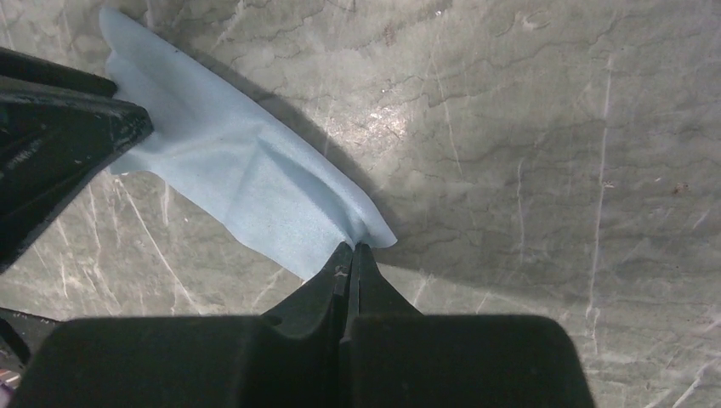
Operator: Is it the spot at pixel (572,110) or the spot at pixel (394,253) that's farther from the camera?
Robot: the spot at pixel (394,253)
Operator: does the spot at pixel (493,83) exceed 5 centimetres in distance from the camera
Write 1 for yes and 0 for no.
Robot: 1
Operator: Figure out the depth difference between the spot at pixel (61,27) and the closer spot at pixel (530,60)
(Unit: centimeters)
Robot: 4.7 centimetres
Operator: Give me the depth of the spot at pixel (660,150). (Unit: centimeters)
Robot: 10.0 centimetres
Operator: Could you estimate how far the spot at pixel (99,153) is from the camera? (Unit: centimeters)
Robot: 13.2 centimetres
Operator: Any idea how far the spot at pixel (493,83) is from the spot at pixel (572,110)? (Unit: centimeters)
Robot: 2.3 centimetres
